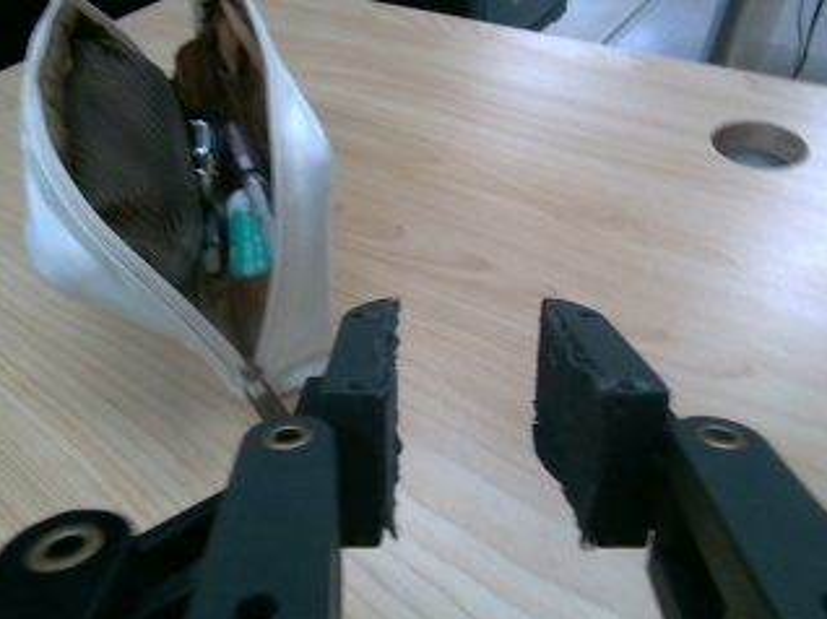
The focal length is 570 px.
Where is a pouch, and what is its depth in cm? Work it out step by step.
Location: (118, 245)
Edge pixels: (29, 208), (328, 208)
Span in pixels = 328 - 29 = 299 px
True span ≈ 8.8 cm
Depth = focal length * true span / span in pixels = 570 * 8.8 / 299 = 16.8 cm
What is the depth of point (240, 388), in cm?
21.9
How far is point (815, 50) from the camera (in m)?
1.609
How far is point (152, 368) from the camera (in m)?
0.245
